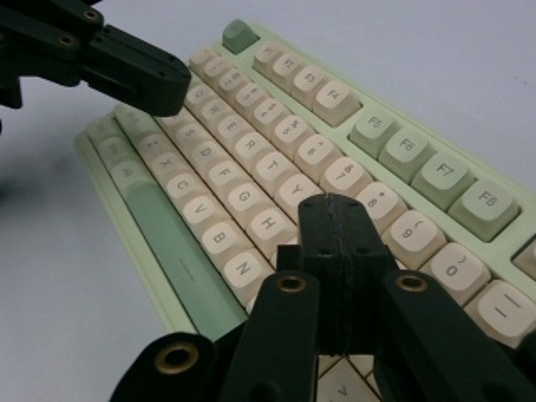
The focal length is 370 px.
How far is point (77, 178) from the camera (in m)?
0.234
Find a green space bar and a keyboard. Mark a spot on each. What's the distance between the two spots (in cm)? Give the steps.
Green space bar: at (213, 309), depth ≈ 13.7 cm
Keyboard: at (280, 136), depth ≈ 17.4 cm
Offset across the image ≈ 7.5 cm
Depth offset = 17.4 − 13.7 = 3.7 cm
Total distance = √(offset across the image² + depth offset²) = √(7.5² + 3.7²) = 8.4 cm
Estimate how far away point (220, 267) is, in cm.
14.7
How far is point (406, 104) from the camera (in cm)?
21.8
